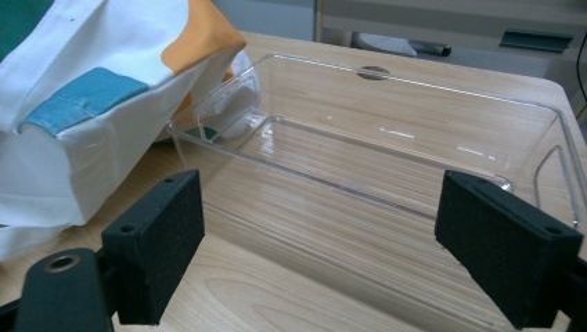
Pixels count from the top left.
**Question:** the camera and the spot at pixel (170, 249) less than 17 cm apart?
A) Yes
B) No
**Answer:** A) Yes

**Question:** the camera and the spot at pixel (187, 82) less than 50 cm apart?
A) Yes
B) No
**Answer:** A) Yes

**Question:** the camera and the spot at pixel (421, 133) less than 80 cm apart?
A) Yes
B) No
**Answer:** A) Yes

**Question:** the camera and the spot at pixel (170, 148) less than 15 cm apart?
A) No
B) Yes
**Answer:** A) No

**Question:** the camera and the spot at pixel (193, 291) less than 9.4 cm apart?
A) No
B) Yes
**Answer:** A) No

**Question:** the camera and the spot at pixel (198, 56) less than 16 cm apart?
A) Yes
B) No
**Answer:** B) No

